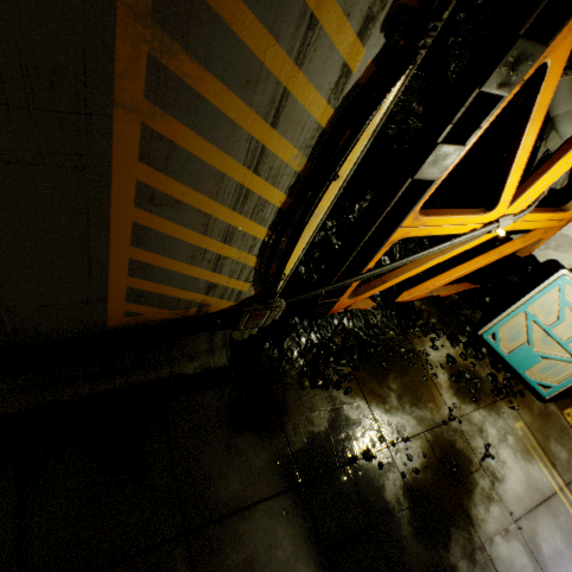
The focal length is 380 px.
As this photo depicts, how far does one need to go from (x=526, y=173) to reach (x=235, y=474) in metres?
7.86

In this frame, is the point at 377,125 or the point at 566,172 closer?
the point at 377,125

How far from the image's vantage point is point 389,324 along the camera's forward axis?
7.24m

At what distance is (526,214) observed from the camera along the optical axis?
235 inches

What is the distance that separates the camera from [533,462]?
666cm

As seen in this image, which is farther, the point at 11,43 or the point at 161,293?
the point at 161,293

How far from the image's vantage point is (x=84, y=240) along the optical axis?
313 centimetres

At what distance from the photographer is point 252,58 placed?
231 cm

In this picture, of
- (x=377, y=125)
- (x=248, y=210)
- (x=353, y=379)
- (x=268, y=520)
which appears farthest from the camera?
(x=353, y=379)

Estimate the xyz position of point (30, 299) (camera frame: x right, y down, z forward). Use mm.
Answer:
(-2360, 111, 3518)

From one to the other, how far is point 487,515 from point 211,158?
6.26m

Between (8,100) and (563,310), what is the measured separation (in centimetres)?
811

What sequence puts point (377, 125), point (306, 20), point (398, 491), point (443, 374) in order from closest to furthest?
point (306, 20) → point (377, 125) → point (398, 491) → point (443, 374)

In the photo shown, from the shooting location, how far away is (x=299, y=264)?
656 cm

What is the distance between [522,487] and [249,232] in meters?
6.05

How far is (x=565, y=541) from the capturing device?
604cm

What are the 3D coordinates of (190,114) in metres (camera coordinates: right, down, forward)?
(-0.65, -1.18, 2.49)

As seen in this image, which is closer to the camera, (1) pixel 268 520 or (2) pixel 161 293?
(2) pixel 161 293

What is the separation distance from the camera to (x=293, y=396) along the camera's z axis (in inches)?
228

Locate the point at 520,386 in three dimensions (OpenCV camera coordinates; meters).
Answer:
(4.54, 1.90, 7.59)

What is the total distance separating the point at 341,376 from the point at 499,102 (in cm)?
436

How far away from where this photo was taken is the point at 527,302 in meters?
7.05

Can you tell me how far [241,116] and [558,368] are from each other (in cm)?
742
